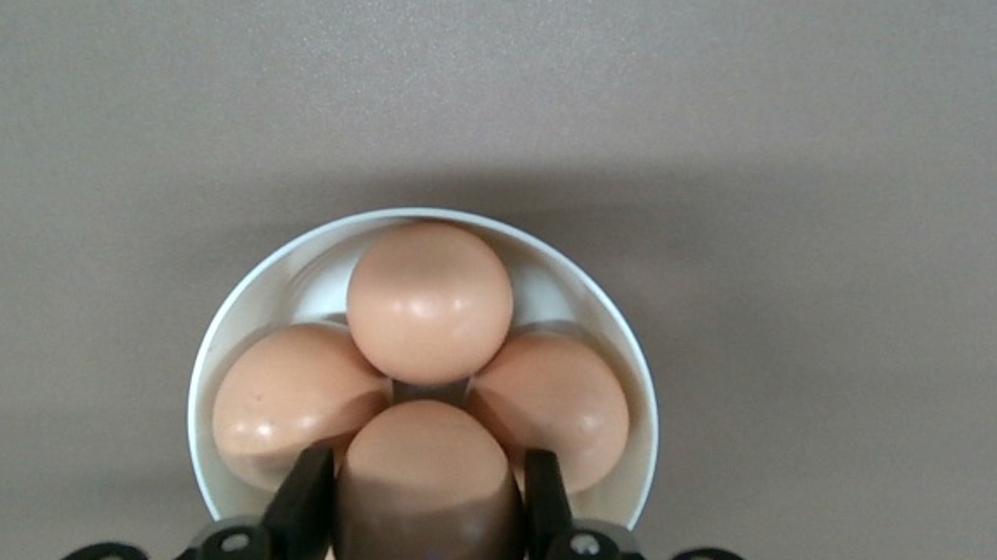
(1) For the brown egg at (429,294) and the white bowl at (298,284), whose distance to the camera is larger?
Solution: The white bowl
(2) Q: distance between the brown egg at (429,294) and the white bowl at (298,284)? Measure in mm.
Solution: 53 mm
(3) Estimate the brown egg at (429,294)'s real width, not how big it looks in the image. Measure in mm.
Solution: 41 mm
